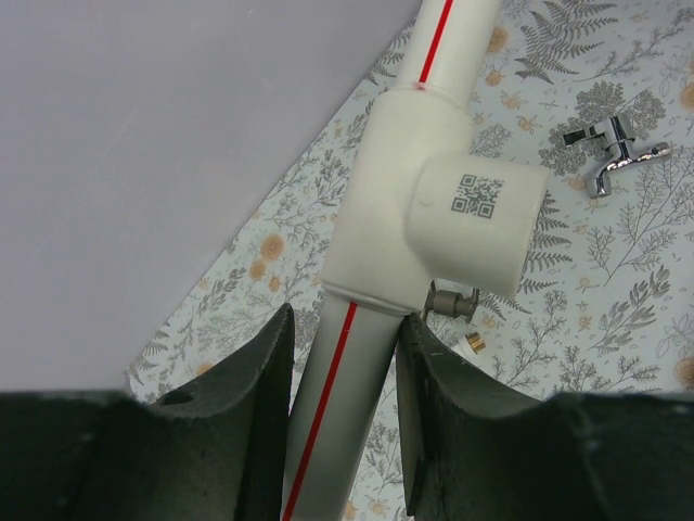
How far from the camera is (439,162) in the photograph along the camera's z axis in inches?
4.55

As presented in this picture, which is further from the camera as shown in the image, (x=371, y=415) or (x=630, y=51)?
(x=630, y=51)

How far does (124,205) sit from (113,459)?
0.537 meters

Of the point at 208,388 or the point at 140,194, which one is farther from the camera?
the point at 140,194

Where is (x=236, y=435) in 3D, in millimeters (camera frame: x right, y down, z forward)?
(-19, 28, 67)

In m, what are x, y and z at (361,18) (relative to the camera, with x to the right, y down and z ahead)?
(0.011, -0.322, 0.560)

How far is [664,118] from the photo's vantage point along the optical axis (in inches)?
17.57

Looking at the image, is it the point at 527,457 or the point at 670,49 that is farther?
the point at 670,49

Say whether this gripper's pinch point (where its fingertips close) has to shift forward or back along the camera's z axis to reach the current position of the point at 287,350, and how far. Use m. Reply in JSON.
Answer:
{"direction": "back", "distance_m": 0.027}

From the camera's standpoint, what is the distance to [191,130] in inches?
19.76

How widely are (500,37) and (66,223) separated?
570 millimetres

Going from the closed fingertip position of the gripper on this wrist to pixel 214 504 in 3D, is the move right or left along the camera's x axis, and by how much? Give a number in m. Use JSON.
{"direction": "left", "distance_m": 0.019}

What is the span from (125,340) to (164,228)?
0.212 metres

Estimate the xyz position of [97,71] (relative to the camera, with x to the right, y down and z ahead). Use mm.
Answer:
(-242, -180, 396)

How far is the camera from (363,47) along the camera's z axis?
59.2 cm

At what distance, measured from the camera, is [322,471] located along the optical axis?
12.6 cm

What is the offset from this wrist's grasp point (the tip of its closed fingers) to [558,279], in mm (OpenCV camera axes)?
(225, 0, 310)

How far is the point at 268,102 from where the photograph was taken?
21.55 inches

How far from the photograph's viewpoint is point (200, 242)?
24.64 inches

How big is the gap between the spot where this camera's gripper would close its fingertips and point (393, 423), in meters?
0.395

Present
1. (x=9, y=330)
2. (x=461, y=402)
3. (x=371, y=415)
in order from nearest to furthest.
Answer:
1. (x=461, y=402)
2. (x=371, y=415)
3. (x=9, y=330)

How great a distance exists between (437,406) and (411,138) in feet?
0.244

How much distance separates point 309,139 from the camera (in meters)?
0.634

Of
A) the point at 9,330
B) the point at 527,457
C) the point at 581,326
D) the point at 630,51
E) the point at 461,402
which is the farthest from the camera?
the point at 9,330

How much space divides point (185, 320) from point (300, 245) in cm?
23.0

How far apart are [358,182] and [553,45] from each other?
51.7 centimetres

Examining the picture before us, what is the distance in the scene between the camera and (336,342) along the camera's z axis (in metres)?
0.124
